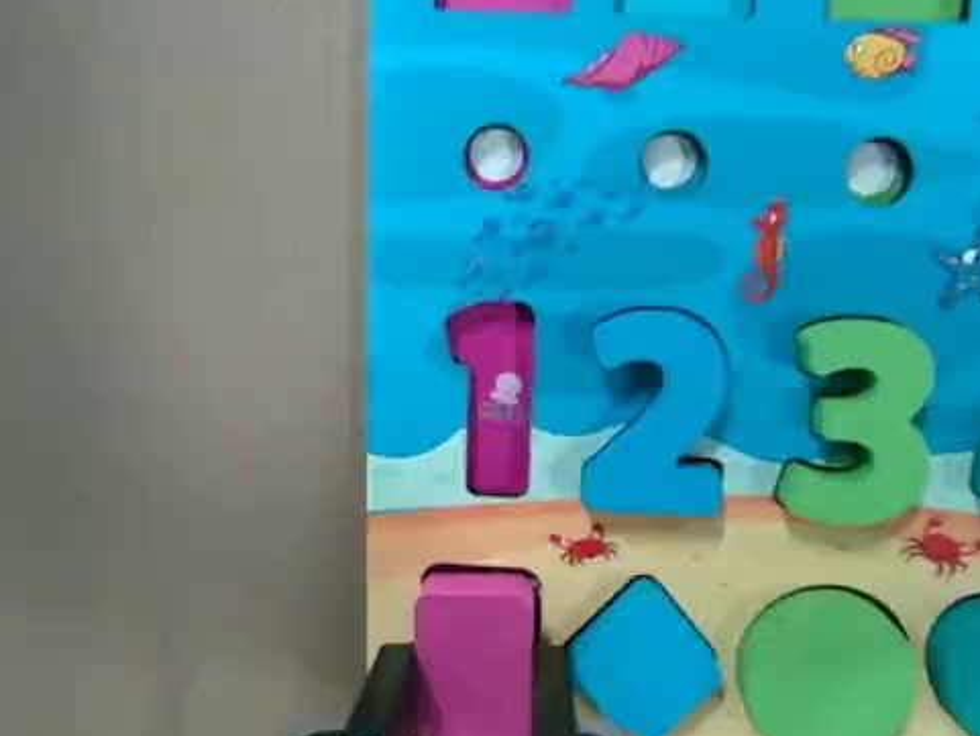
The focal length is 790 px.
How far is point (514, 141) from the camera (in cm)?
14.9
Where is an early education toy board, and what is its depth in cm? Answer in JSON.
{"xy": [767, 323], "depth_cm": 15.0}
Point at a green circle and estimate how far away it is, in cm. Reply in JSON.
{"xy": [826, 659], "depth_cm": 15.7}
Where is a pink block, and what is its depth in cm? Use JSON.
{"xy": [477, 614], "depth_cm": 14.8}
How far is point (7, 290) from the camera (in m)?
0.163
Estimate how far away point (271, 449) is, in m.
0.165
